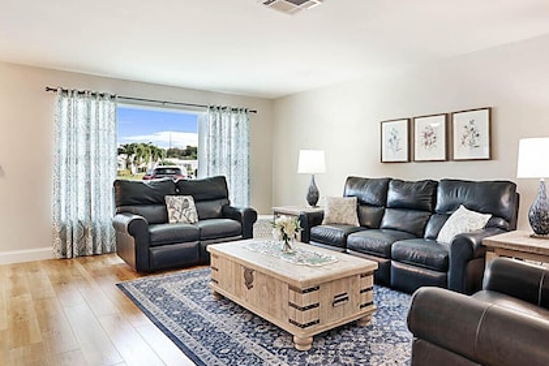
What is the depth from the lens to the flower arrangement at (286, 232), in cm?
317.0
